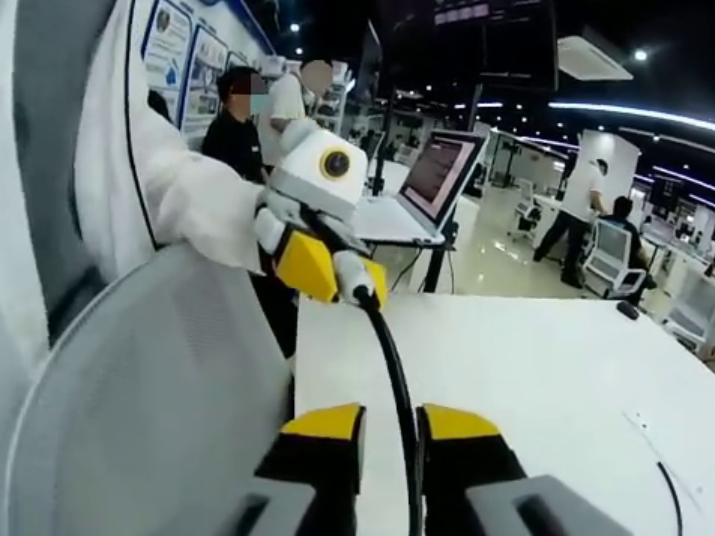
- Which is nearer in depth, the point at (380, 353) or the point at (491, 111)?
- the point at (380, 353)
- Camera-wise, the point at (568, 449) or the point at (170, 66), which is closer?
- the point at (568, 449)
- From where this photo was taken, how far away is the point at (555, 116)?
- about 4.49 m
